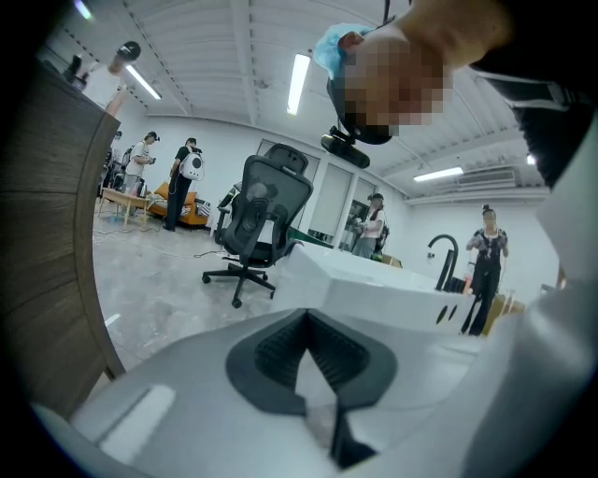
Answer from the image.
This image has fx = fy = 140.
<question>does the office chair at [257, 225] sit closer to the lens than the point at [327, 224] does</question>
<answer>Yes.</answer>
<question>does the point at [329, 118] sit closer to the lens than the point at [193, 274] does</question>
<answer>No.</answer>
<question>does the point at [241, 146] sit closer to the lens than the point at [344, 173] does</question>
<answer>Yes.</answer>
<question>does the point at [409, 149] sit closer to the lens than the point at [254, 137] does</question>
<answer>Yes.</answer>
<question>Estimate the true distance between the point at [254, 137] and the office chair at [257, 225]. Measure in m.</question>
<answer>3.17</answer>
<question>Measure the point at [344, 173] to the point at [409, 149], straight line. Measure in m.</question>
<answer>1.75</answer>
